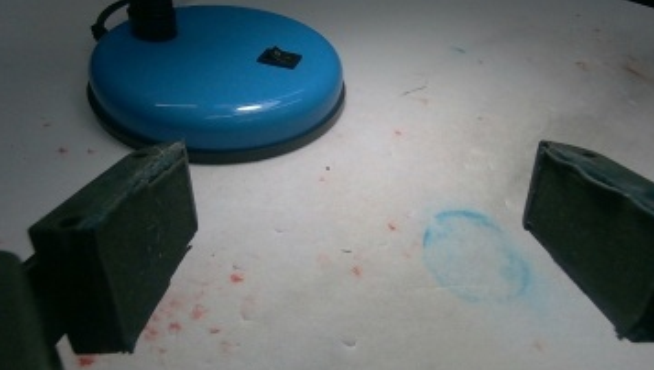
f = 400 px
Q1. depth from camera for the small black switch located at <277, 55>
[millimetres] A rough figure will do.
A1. about 222 millimetres

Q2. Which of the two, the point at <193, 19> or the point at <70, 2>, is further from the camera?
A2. the point at <70, 2>

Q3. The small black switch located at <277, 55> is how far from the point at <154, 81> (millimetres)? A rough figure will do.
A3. about 66 millimetres

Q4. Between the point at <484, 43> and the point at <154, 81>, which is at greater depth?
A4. the point at <484, 43>

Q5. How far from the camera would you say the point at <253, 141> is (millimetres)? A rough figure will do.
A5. about 192 millimetres

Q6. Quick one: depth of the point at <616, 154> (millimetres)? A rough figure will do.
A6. about 232 millimetres

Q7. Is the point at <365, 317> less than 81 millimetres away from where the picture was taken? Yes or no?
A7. no

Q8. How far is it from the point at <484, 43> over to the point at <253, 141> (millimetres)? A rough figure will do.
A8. about 244 millimetres

